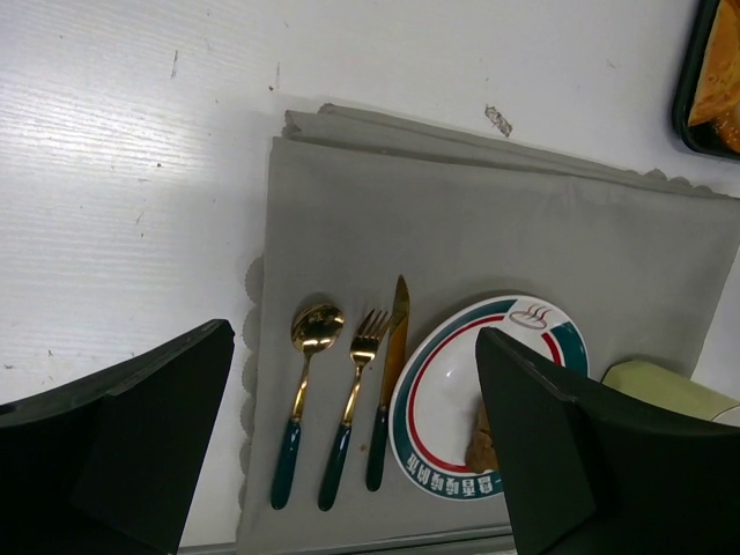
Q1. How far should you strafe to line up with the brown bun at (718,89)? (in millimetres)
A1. 284 millimetres to the right or so.

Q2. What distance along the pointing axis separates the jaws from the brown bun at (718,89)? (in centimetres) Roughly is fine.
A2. 27 centimetres from the fingertips.

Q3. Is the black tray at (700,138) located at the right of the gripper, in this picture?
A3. yep

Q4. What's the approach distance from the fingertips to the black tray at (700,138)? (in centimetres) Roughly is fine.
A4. 27 centimetres in the pointing direction.

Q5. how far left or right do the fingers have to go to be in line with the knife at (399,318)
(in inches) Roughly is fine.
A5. My estimate is 1 inch to the right.

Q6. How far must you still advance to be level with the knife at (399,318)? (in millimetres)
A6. Approx. 132 millimetres.

